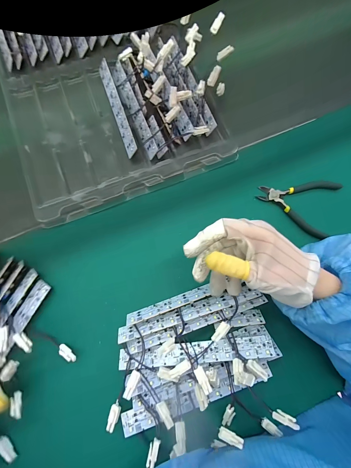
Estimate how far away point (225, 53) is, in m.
0.345
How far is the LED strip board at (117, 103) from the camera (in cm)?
36.7
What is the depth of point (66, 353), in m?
0.283
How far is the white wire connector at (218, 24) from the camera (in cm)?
34.4
